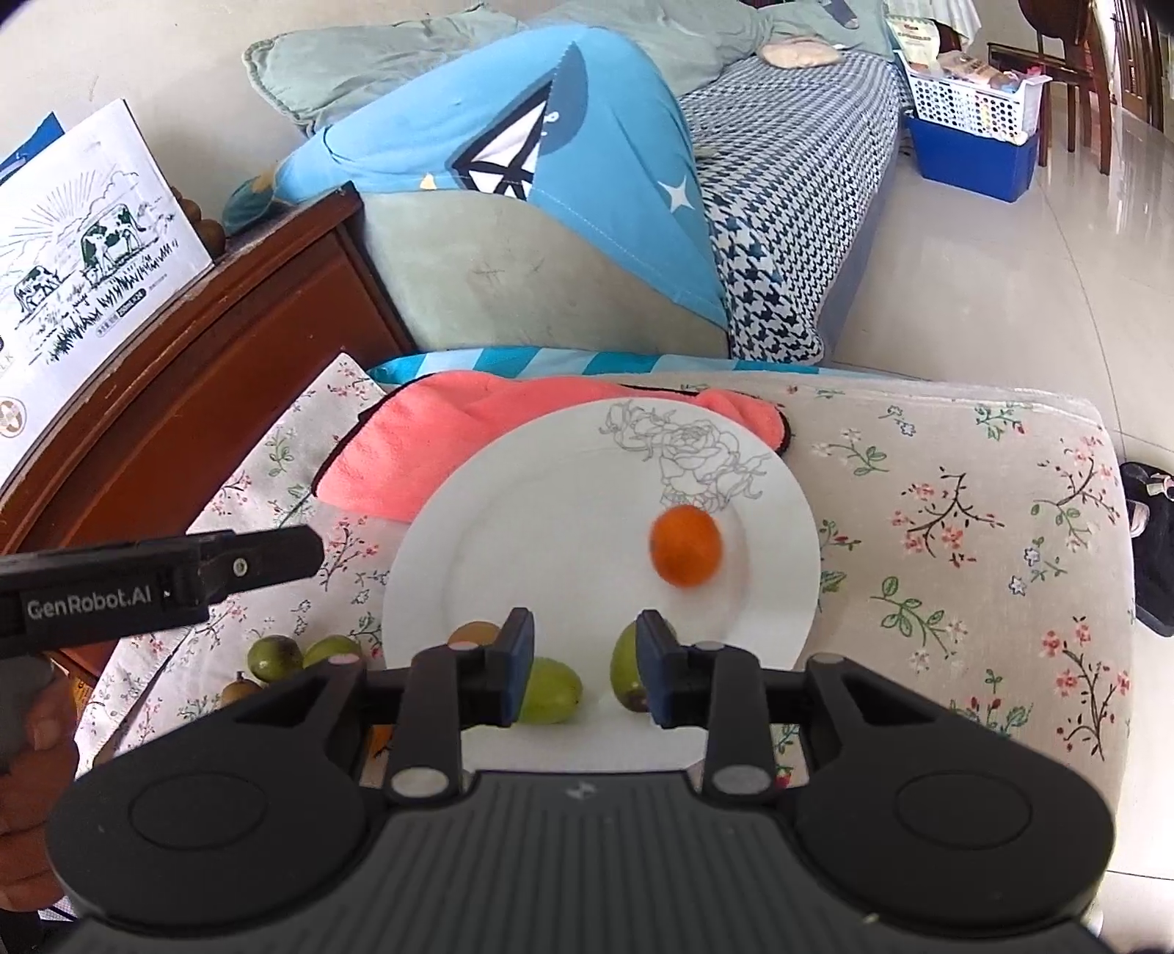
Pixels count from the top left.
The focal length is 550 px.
The breadth of the orange at (687, 538) is about 1.2 inches.
Straight-line distance, the white plate at (544, 521) to the pink towel at (413, 439): 4.7 inches.
